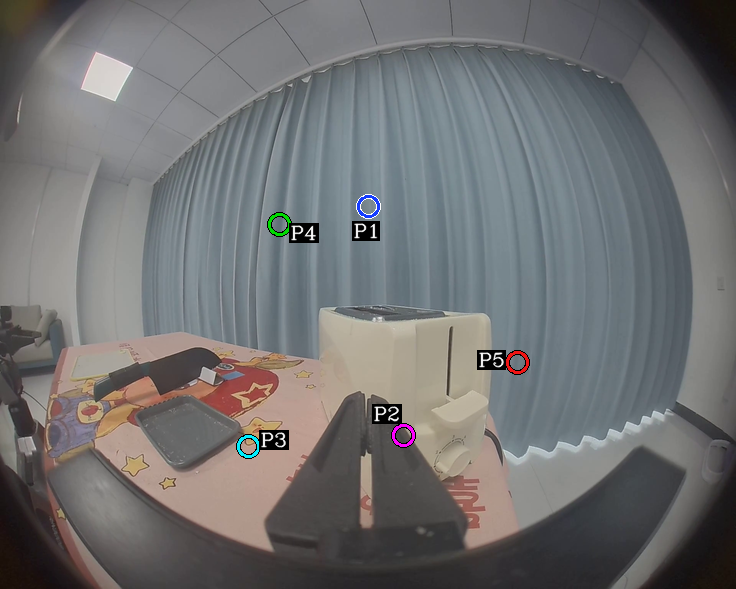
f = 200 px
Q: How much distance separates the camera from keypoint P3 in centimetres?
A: About 17.9 centimetres.
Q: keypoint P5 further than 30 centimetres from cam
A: yes
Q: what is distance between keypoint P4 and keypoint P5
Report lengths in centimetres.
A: Around 156.8 centimetres.
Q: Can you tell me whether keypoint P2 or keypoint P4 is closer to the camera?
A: Keypoint P2 is closer to the camera.
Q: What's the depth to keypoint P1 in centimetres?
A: That's 102.1 centimetres.
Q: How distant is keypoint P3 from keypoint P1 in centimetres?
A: Around 107.8 centimetres, point to point.
